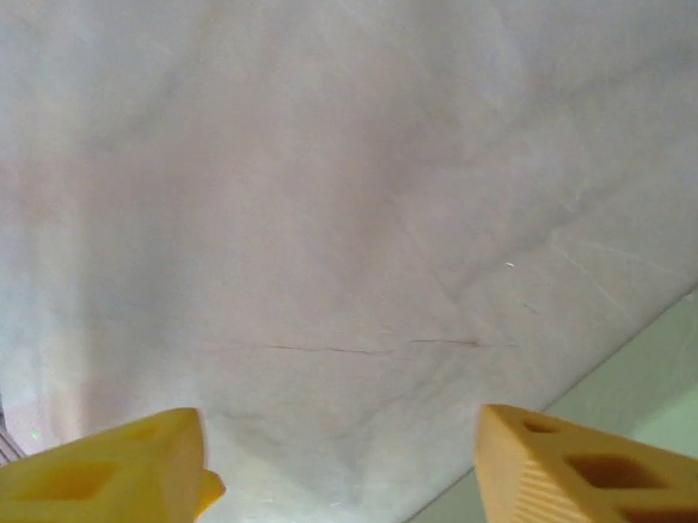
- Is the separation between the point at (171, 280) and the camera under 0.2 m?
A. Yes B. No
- B
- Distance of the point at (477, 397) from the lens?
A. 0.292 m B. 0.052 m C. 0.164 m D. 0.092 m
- C
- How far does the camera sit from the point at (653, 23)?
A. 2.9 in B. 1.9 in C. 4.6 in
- C
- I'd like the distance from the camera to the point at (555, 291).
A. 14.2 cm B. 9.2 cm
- A
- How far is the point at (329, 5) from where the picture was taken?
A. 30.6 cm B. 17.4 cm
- B
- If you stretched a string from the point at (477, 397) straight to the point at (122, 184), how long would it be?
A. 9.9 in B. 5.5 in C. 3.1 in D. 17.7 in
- A
